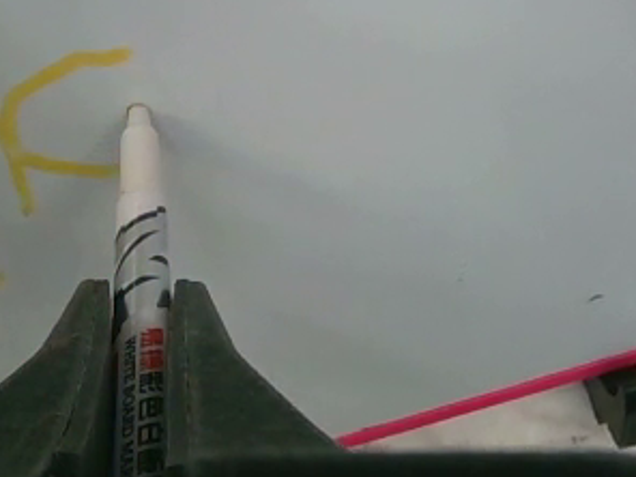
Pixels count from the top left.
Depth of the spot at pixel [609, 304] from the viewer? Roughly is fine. Its depth is about 0.26 m.
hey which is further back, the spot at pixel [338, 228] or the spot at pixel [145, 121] Probably the spot at pixel [338, 228].
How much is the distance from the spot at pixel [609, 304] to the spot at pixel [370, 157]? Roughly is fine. Looks like 0.10 m.
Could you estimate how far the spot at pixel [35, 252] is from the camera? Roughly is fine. 0.20 m from the camera.
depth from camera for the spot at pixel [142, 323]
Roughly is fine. It's about 0.13 m away.
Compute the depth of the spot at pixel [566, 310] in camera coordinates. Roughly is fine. 0.25 m, roughly.
